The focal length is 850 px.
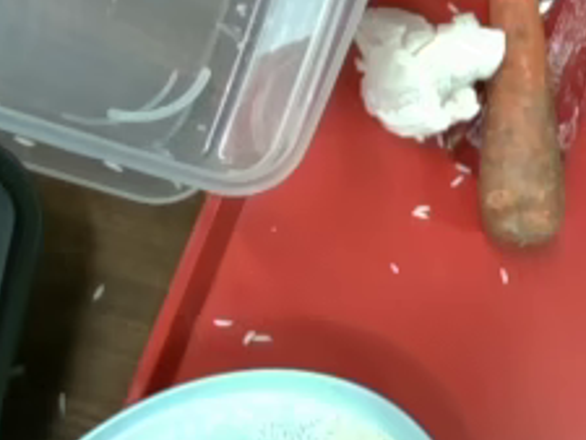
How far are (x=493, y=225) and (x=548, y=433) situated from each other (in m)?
0.10

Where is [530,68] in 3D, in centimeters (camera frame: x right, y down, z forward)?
(9.3, -6.0, 32.8)

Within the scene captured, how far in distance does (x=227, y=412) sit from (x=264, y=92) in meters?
0.12

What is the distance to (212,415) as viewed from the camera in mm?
313

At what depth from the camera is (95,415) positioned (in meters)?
0.33

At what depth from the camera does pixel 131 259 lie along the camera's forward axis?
0.33m

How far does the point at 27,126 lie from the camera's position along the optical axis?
0.801ft

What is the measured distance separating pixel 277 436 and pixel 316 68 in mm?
151

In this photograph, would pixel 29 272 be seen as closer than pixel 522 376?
Yes

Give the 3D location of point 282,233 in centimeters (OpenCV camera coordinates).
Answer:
(-0.3, 0.5, 33.8)

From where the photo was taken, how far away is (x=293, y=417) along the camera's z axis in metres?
0.32

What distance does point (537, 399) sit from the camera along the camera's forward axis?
363mm

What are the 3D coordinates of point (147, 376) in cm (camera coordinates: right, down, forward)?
(-5.0, 5.7, 32.1)

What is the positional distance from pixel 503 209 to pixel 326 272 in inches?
2.94

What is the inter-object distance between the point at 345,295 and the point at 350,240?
22 millimetres

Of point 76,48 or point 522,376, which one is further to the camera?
point 522,376

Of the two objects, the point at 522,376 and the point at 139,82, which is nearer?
the point at 139,82

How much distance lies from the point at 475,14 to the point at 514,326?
0.14 m

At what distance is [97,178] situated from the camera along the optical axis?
1.060ft

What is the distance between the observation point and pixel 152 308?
13.02 inches

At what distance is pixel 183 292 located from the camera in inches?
12.74
